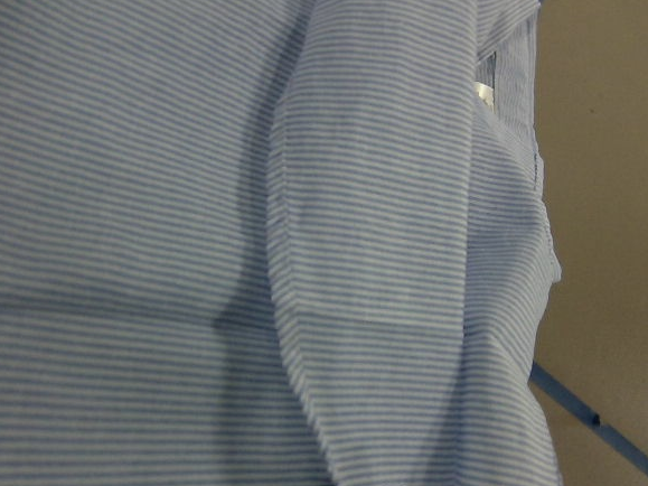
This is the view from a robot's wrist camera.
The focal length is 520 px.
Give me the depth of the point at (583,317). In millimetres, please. around 287 mm
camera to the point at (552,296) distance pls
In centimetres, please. around 27.4 cm
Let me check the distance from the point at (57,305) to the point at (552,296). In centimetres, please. around 23.6 cm
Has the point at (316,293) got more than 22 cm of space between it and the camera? nope
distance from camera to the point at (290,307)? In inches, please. around 6.2 in
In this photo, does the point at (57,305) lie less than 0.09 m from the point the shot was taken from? nope
